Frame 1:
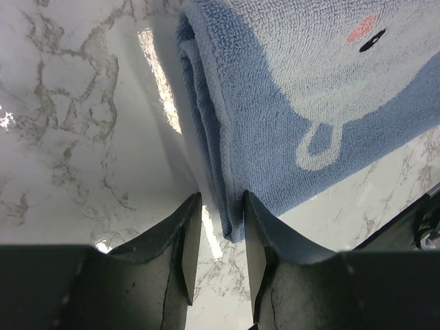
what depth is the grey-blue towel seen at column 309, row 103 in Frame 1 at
0.142m.
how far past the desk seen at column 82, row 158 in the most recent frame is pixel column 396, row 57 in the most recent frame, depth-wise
0.050m.
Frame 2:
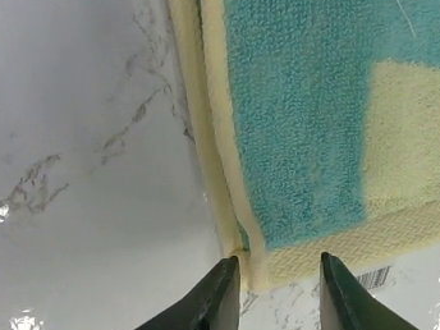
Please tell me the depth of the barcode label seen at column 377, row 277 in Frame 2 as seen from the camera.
0.195m.
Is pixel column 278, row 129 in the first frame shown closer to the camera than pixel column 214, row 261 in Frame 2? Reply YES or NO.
YES.
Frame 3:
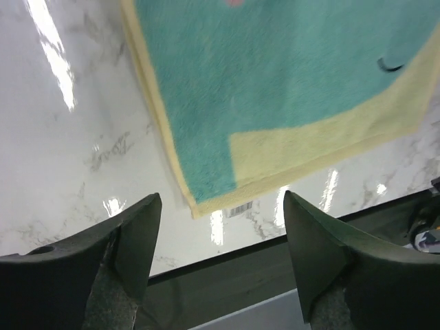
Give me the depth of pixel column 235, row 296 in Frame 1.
0.219m.
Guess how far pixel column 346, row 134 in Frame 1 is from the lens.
0.172m.
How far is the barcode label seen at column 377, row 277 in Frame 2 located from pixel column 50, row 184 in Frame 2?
0.128m.
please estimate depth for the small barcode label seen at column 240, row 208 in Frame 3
0.268m.
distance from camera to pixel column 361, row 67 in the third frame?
0.212m.
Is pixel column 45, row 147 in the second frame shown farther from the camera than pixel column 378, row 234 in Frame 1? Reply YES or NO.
NO.
